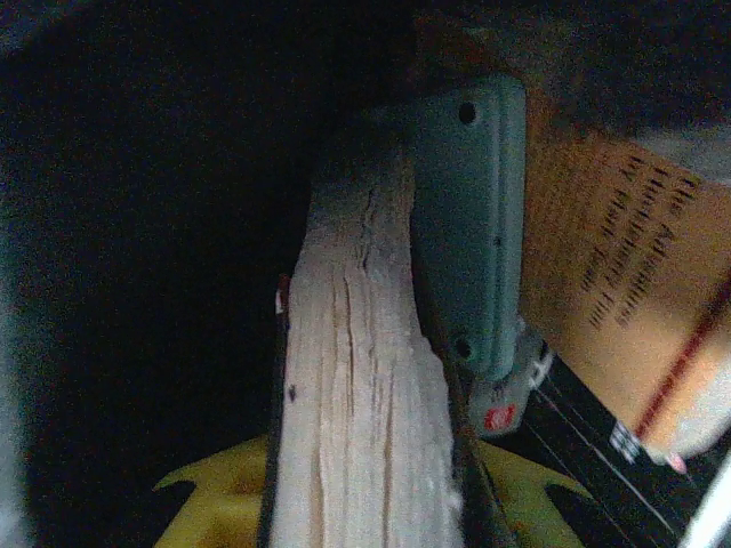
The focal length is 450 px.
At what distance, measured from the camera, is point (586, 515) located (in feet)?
0.188

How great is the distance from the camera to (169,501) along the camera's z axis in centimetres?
5.9

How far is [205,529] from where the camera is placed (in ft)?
0.185

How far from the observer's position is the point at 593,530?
54mm

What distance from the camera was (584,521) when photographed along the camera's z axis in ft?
0.183

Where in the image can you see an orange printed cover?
(605,297)
